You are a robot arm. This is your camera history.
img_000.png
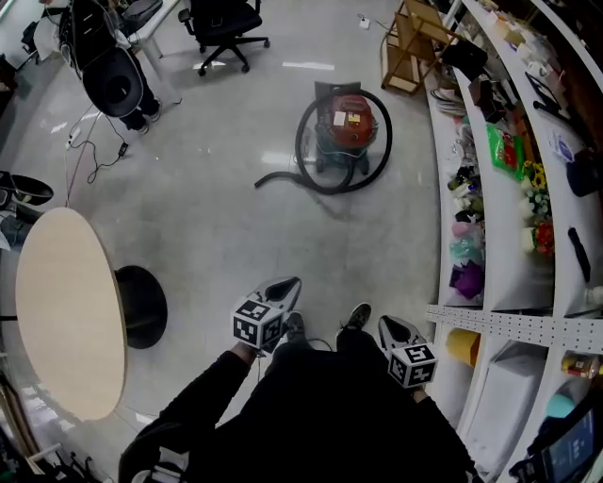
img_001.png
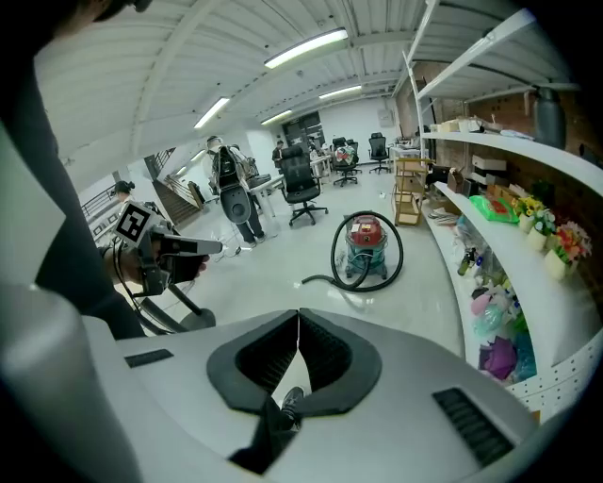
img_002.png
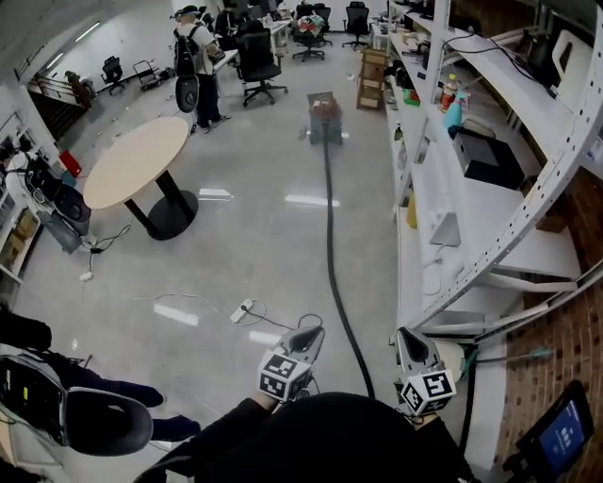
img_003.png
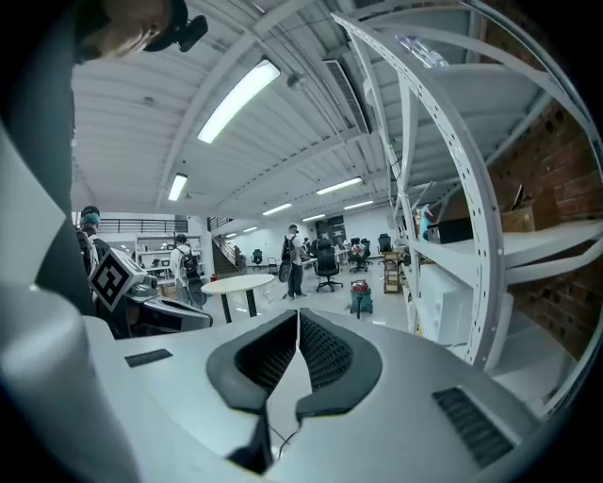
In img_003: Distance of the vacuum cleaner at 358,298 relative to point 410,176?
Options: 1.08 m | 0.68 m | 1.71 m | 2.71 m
1.71 m
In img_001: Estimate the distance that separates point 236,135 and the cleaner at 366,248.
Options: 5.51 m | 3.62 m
5.51 m
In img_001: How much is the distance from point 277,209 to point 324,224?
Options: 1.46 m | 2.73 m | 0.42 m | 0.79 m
1.46 m
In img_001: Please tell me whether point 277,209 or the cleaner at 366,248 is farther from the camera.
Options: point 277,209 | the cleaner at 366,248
point 277,209
